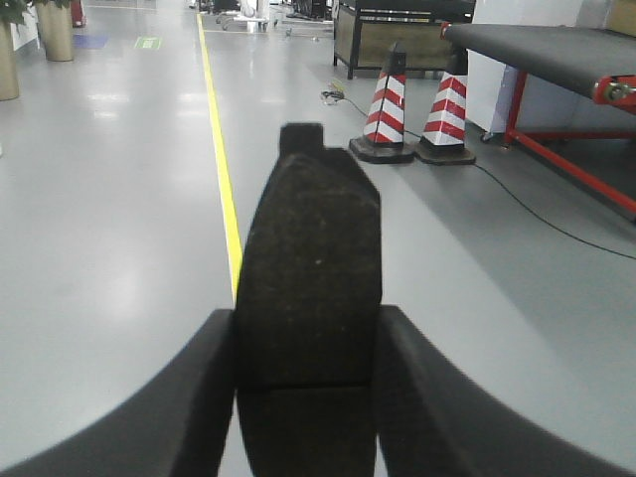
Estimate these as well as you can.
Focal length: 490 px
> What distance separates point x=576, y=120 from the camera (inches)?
131.4 in
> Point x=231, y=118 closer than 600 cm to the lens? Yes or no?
yes
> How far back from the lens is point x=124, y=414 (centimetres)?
8.1 cm
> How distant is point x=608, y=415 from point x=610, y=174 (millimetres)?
2053 mm
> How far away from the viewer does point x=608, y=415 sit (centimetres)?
139.0 cm
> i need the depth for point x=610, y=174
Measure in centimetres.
299.1 cm
